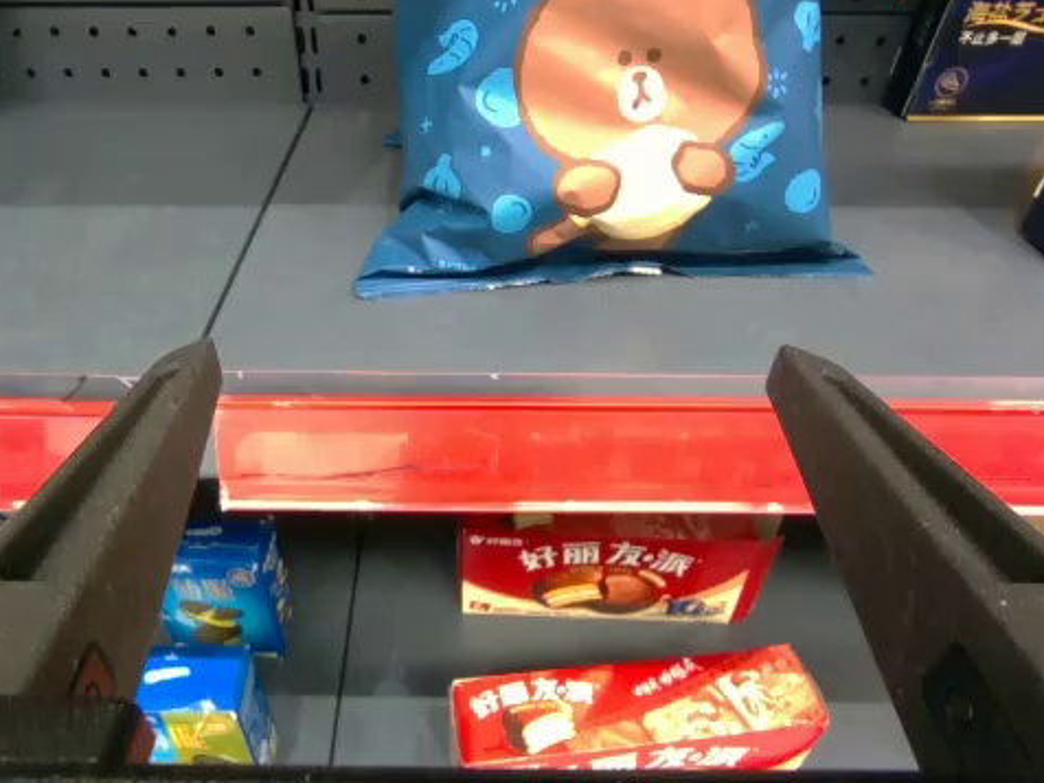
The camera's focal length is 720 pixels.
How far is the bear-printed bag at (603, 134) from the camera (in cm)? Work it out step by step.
Physical span ≈ 15.8 cm
Edge pixels: (404, 145), (822, 124)
Span in the image = sqrt((822 - 404)^2 + (145 - 124)^2) = 419 px
Depth = focal length * physical span / span in the image = 720 * 15.8 / 419 = 27.2 cm
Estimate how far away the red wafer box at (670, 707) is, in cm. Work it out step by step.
Physical span ≈ 24.6 cm
Edge pixels: (452, 707), (823, 707)
Span in the image = 823 - 452 = 371 px
Depth = focal length * physical span / span in the image = 720 * 24.6 / 371 = 47.7 cm
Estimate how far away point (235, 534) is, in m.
0.545
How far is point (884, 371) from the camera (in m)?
0.250
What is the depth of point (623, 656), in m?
0.608
